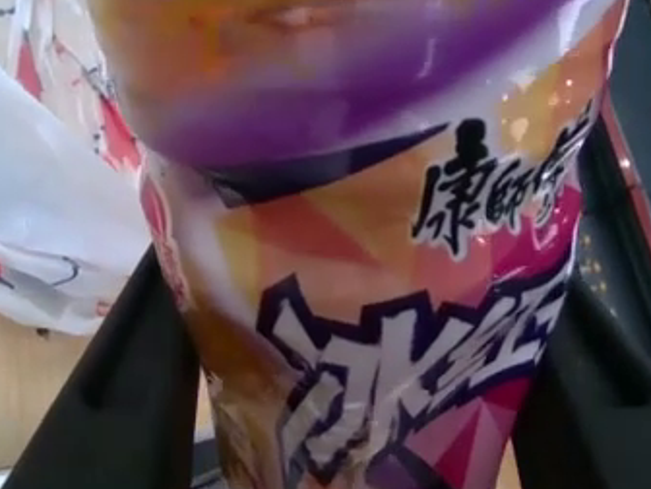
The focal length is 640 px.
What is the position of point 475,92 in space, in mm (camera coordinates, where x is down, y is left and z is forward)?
(-15, -14, 62)

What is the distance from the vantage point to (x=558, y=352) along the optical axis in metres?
0.089

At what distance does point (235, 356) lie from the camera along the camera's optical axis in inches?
3.24

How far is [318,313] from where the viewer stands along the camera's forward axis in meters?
0.074

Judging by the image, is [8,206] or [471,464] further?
[8,206]

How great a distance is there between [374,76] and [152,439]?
0.161 feet

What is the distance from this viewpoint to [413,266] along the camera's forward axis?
7.1 cm

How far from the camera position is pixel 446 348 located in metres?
0.078

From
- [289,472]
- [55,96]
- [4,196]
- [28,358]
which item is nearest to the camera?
[289,472]

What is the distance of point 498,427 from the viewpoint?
0.091 m

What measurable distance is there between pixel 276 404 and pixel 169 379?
0.015m

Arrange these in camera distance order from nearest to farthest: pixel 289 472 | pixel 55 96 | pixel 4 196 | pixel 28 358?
pixel 289 472, pixel 4 196, pixel 28 358, pixel 55 96

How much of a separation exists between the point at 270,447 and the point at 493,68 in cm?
5.8

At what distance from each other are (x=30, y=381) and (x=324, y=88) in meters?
0.184

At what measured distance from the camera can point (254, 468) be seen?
9.5cm

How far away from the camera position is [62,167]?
18.9cm

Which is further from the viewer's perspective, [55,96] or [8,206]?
[55,96]

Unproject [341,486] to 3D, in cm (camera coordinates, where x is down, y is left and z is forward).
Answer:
(3.4, -0.2, 9.0)

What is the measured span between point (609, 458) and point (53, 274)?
6.71 inches

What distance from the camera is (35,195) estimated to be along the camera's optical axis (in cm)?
18.3

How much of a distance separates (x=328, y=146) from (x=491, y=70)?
0.056ft

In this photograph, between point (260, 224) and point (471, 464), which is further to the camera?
point (471, 464)

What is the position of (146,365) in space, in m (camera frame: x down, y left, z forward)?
(0.017, 0.025, 0.085)
